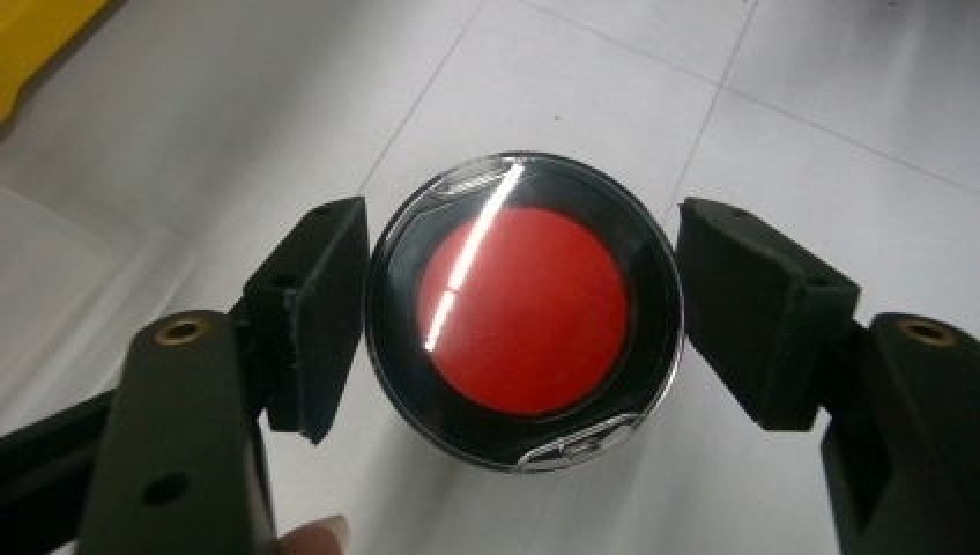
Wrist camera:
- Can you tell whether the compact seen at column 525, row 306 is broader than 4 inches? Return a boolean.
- False
